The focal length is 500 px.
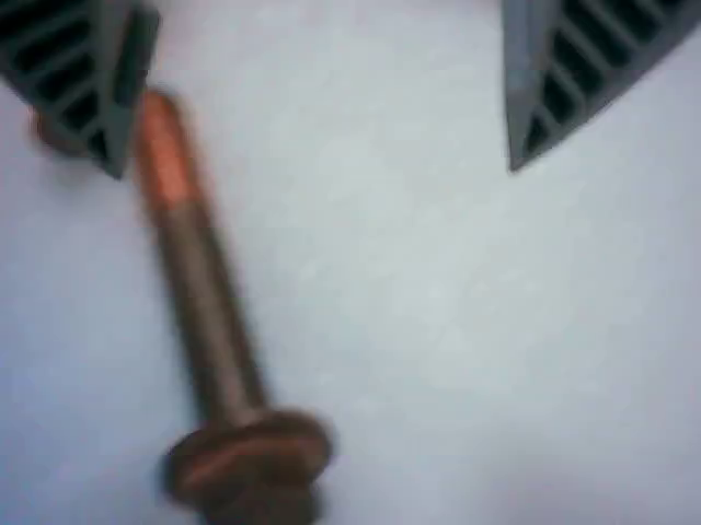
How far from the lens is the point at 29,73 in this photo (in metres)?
0.065

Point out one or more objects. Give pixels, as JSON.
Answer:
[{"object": "bolt", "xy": [203, 317]}]
